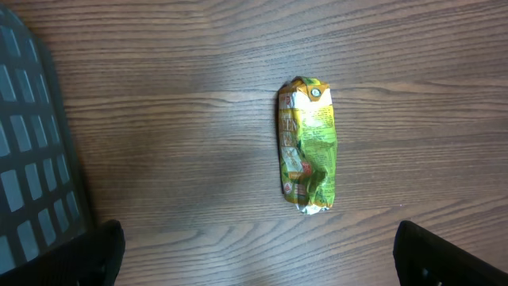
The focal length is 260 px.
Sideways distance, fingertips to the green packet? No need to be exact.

right 0.05 meters

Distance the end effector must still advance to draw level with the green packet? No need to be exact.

0.16 meters

